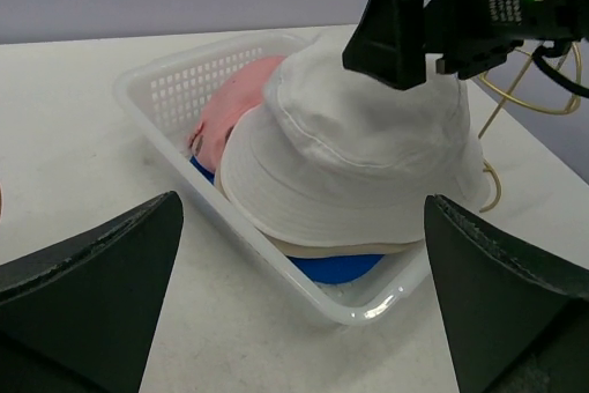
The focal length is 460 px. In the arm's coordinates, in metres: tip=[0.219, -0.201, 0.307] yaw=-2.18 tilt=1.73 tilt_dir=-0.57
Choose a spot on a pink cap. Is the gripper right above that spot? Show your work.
Pink cap: at (238, 95)
Where the gripper would land: below the picture
Gap right in the picture ≈ -0.039 m
Gap up in the picture ≈ 0.297 m
Picture right, in the arm's axes = (cos(yaw), sin(yaw)) = (cos(-2.18), sin(-2.18)) = (-0.572, -0.820)
Picture up, in the arm's axes = (-sin(yaw), cos(yaw)) = (0.820, -0.572)
Move = gap right · picture right + gap up · picture up = -0.039 · (-0.572, -0.820) + 0.297 · (0.820, -0.572) = (0.266, -0.138) m
Goal = tip + move = (0.219, -0.201) + (0.266, -0.138) = (0.485, -0.339) m
Distance to move = √(0.266² + (-0.138)²) = 0.300 m
Lined up (within 0.02 m)? 0.300 ≥ 0.02, so no
